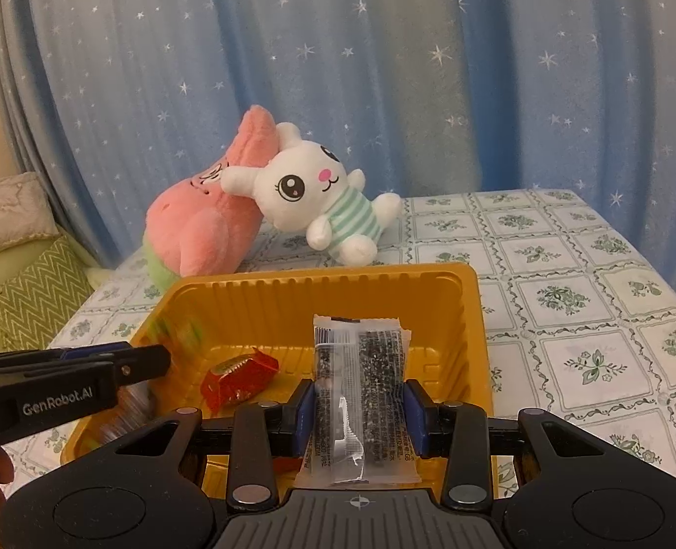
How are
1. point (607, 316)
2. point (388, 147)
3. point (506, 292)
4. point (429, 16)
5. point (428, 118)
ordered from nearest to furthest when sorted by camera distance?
point (607, 316) < point (506, 292) < point (429, 16) < point (428, 118) < point (388, 147)

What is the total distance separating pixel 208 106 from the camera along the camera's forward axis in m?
0.708

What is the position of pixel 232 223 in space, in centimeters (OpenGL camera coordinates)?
(-11.6, 5.6, -39.1)

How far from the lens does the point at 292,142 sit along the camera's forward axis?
41.2 cm

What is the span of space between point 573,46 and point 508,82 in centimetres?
13.5

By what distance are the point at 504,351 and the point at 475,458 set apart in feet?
0.754

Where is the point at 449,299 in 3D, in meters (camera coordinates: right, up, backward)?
(0.081, -0.018, -0.259)

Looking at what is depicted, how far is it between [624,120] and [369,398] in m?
0.659

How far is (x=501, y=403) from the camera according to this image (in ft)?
0.751

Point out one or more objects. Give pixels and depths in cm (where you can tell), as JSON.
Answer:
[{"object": "counter", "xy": [606, 314], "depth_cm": 26.9}, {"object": "red foil-wrapped candy", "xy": [239, 378], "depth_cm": 26.4}, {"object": "yellow tray", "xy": [310, 298], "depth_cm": 29.4}, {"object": "clear snack packet", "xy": [360, 393]}]

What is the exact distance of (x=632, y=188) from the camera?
50.8cm

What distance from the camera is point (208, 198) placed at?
1.275 ft

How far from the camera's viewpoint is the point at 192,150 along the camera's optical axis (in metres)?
0.774

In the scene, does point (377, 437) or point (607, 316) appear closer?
point (377, 437)

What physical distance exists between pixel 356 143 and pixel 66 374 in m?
0.629

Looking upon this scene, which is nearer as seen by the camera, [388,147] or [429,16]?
[429,16]

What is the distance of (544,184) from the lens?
556 millimetres

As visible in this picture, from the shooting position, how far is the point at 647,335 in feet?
0.767
